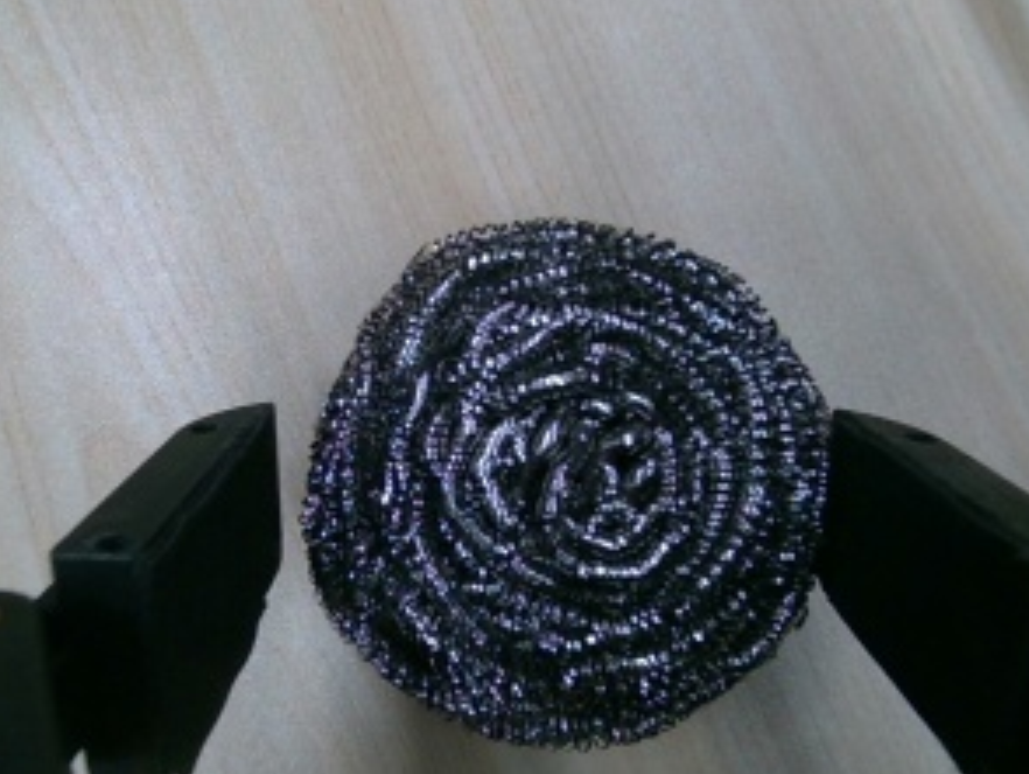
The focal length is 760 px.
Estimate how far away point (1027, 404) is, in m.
0.113
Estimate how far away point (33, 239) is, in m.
0.118
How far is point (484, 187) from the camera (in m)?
0.117
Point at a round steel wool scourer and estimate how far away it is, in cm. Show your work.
Location: (561, 513)
Endpoints: (524, 739), (610, 228)
Size in the image = √((610 - 524)² + (739 - 228)²) = 518 px
Physical size ≈ 5.7 cm
Depth = focal length × physical size / size in the image = 760 × 5.7 / 518 = 8.4 cm
